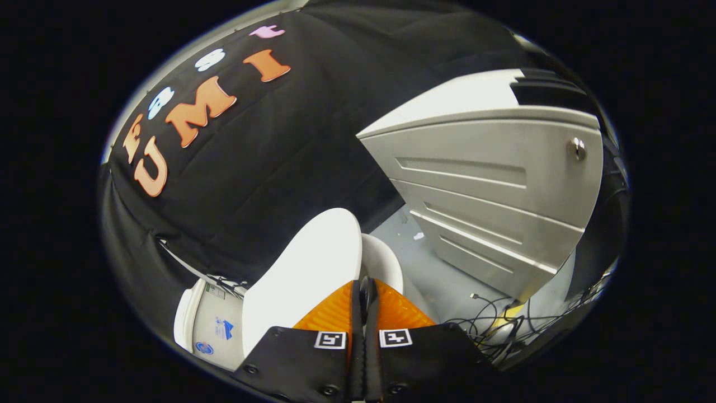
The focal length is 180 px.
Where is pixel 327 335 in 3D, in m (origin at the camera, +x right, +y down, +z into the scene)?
(-0.016, 0.065, 0.063)

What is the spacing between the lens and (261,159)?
811 mm

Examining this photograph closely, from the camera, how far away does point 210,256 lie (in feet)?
2.922

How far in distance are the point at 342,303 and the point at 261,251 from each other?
1158mm

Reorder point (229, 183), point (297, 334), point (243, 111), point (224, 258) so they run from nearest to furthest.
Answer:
1. point (297, 334)
2. point (243, 111)
3. point (229, 183)
4. point (224, 258)

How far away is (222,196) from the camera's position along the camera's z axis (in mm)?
787

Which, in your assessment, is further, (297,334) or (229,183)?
(229,183)

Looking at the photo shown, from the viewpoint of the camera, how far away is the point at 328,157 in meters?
0.963

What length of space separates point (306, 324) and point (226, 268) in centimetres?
139.3

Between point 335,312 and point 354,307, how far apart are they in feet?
0.041

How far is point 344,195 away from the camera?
1.107m

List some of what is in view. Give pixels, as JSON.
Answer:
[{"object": "pale floor", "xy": [442, 275]}, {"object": "round metal knob", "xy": [576, 148]}, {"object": "white toilet lid", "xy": [305, 275]}, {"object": "toilet tank", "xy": [216, 325]}, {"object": "grey cabinet", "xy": [491, 184]}]

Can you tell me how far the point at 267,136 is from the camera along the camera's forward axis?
2.541ft

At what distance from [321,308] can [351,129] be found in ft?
3.364

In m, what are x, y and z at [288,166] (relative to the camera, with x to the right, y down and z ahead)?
(-0.397, -0.259, 0.891)

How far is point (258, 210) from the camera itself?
91.3 centimetres

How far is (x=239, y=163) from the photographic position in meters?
0.767

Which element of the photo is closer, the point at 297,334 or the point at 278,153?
the point at 297,334
